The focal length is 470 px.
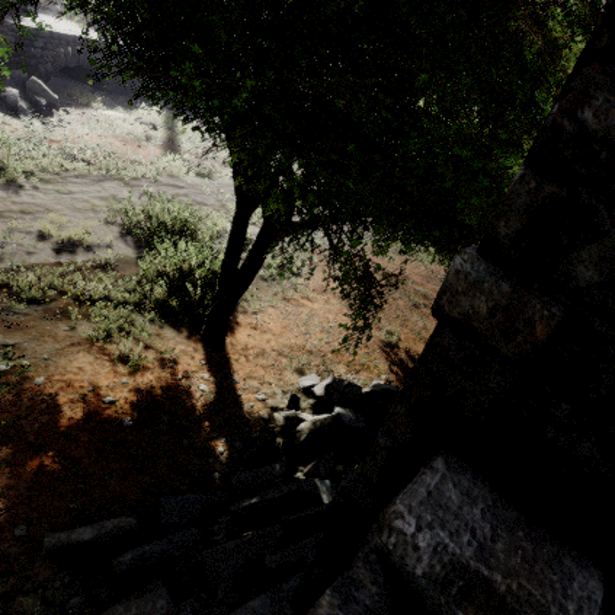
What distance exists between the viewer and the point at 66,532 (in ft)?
13.1

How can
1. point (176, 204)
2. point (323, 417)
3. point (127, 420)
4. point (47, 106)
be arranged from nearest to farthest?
point (127, 420)
point (323, 417)
point (176, 204)
point (47, 106)

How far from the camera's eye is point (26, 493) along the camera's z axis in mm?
4359

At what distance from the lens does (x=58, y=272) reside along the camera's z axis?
302 inches

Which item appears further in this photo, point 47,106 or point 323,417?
point 47,106

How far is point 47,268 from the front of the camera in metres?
7.67

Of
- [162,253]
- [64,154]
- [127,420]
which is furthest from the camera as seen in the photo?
[64,154]

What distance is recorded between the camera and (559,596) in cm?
143

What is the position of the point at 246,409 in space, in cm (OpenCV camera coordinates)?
(-78, 137, 619)

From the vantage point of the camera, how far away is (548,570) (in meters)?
1.52

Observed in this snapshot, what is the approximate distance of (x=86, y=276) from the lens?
7.80 metres

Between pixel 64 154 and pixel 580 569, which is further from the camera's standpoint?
pixel 64 154

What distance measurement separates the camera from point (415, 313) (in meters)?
10.8

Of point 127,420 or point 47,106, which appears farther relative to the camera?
point 47,106

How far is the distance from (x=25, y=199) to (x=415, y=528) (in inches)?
389

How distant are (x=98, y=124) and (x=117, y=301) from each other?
30.4ft

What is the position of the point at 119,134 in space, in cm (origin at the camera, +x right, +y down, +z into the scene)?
(-534, -493, 1477)

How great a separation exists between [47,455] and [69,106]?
13.5 m

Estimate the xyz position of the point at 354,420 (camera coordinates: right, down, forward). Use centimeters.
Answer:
(61, 146, 579)

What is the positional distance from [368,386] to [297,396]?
5.03ft

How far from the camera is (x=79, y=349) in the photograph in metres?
6.26

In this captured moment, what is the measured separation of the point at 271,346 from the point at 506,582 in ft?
21.0

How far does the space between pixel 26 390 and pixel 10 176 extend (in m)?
6.05
